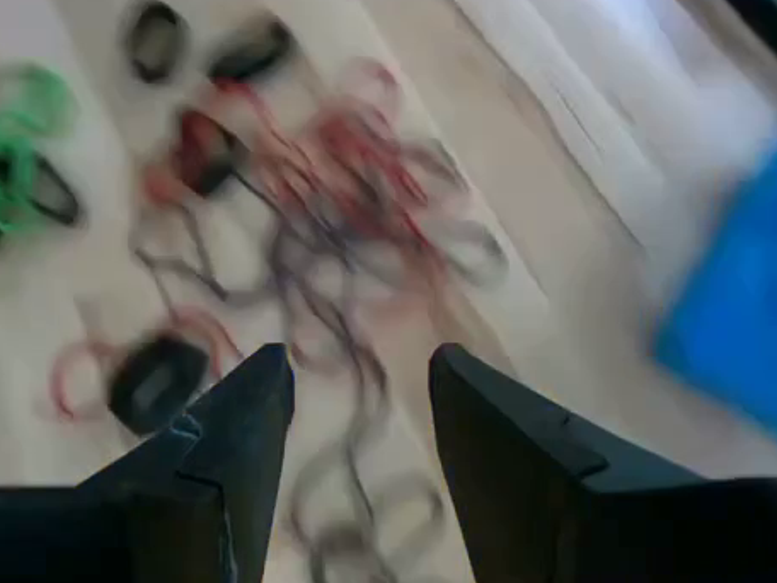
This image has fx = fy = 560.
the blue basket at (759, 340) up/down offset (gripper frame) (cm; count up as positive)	-6
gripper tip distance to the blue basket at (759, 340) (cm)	24
